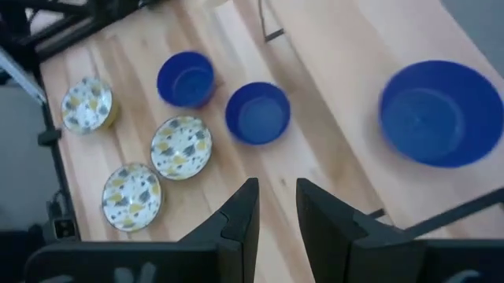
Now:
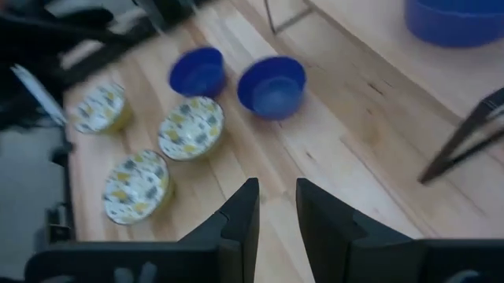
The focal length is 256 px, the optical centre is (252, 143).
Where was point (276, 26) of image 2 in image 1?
[267, 32]
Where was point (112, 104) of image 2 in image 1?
[99, 97]
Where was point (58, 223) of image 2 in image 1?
[60, 214]
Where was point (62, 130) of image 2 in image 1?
[44, 111]
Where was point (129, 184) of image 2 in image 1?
[124, 188]
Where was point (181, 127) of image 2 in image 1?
[171, 138]
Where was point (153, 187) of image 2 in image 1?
[147, 191]
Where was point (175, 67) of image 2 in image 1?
[164, 70]
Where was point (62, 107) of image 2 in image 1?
[40, 82]
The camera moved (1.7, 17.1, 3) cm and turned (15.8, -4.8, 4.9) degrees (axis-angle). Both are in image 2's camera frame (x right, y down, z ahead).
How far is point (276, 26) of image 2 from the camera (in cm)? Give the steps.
Same point in image 1: (267, 32)
Lens distortion: small
Without the rotation = (267, 32) rotated by (-15.8, 4.8, -4.9) degrees = (281, 106)
Disparity in y = 106 − 26 = 80 px
Pixels from centre = 106 − 143 = -37 px
Depth = (focal length × move down − pixels from centre × move ahead) / disparity = (256 × 17.1 − (-37) × 3) / 80 = (4377.6 − (-111)) / 80 = 4488.6 / 80 = 56.1 cm
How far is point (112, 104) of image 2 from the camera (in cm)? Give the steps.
Same point in image 1: (99, 97)
Lens distortion: small
Without the rotation = (99, 97) rotated by (-15.8, 4.8, -4.9) degrees = (127, 180)
Disparity in y = 180 − 104 = 76 px
Pixels from centre = 180 − 143 = 37 px
Depth = (focal length × move down − pixels from centre × move ahead) / disparity = (256 × 17.1 − 37 × 3) / 76 = (4377.6 − 111) / 76 = 4266.6 / 76 = 56.1 cm
